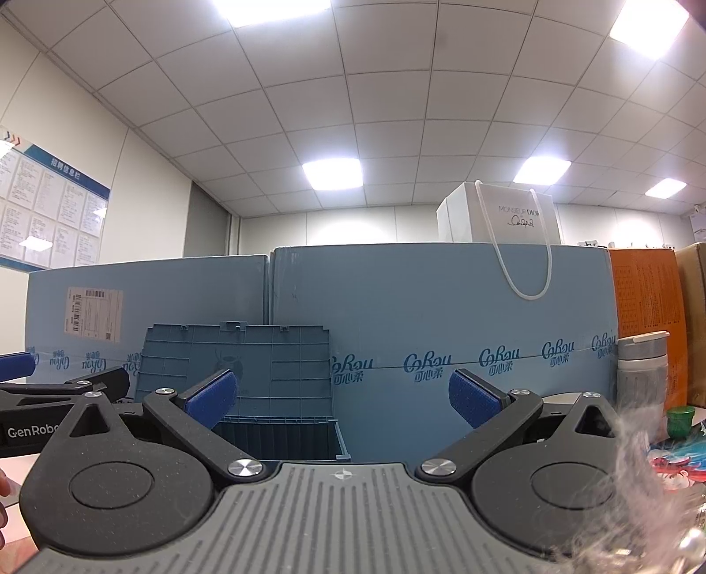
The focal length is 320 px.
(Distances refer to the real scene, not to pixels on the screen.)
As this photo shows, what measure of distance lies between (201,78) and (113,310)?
2.226 meters

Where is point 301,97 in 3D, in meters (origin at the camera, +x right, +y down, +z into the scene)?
(-0.295, -1.484, 2.178)

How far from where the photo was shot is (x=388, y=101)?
7.328 feet

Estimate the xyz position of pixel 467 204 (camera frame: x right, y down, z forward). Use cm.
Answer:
(16.2, -11.4, 39.1)

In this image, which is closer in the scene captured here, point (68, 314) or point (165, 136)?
point (68, 314)

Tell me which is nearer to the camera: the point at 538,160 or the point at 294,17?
the point at 294,17

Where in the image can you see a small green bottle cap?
[680,419]

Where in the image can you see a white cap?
(642, 371)

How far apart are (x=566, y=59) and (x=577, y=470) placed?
265.4 cm

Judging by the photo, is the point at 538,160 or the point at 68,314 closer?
the point at 68,314

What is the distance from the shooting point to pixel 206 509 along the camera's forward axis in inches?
1.72

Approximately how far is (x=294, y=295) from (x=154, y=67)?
2.358 meters

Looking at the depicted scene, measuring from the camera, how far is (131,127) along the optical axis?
7.262 feet

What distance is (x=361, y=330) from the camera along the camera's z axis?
1.157ft

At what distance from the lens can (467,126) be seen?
2.466 metres

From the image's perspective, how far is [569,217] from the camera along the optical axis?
366.2 centimetres

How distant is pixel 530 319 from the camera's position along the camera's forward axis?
346 millimetres

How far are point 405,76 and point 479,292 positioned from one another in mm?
2222

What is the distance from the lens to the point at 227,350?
31.8 centimetres
